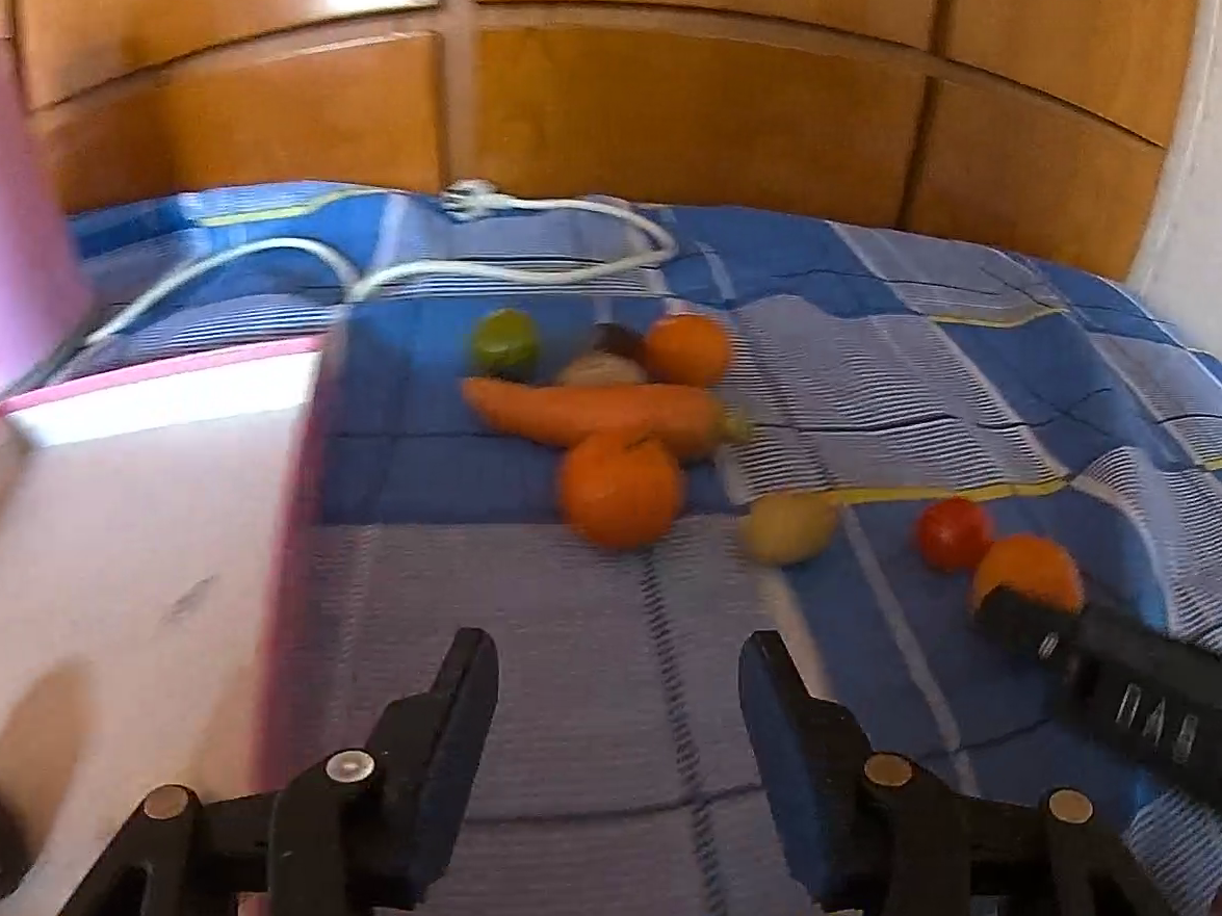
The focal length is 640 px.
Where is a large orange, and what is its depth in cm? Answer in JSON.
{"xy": [618, 480], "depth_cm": 19.9}
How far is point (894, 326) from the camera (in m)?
0.352
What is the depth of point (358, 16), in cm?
34.2
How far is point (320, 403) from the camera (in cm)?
23.3
